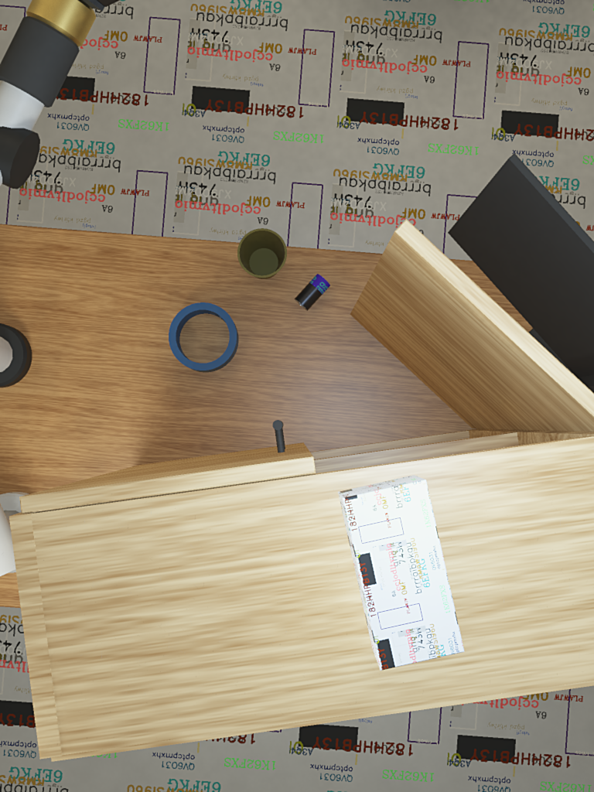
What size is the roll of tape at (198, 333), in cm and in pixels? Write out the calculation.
Actual size ≈ 9.8 cm
Edges: (173, 321), (235, 352)
Size in the image = √((235 − 173)² + (352 − 321)²) = 69 px
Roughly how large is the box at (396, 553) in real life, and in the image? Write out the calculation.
Actual size ≈ 13.6 cm
Edges: (381, 482), (420, 661)
Size in the image = √((420 − 381)² + (661 − 482)²) = 183 px
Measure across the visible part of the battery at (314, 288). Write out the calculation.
Actual size ≈ 5.2 cm
Edges: (300, 305), (324, 278)
Size in the image = √((324 − 300)² + (305 − 278)²) = 36 px
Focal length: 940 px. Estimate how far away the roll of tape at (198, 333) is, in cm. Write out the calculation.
Depth = focal length × actual size / size in the image = 940 × 9.8 / 69 = 133.5 cm
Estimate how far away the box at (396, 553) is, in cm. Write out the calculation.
Depth = focal length × actual size / size in the image = 940 × 13.6 / 183 = 69.9 cm
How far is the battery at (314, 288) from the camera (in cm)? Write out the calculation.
Depth = focal length × actual size / size in the image = 940 × 5.2 / 36 = 135.8 cm
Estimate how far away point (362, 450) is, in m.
1.35
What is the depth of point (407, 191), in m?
2.23
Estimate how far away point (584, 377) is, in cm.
125.2
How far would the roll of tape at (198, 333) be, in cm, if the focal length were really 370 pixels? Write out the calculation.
Depth = focal length × actual size / size in the image = 370 × 9.8 / 69 = 52.6 cm
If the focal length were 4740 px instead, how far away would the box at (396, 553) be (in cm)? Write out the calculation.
Depth = focal length × actual size / size in the image = 4740 × 13.6 / 183 = 352.3 cm
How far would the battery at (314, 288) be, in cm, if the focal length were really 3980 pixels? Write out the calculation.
Depth = focal length × actual size / size in the image = 3980 × 5.2 / 36 = 574.9 cm
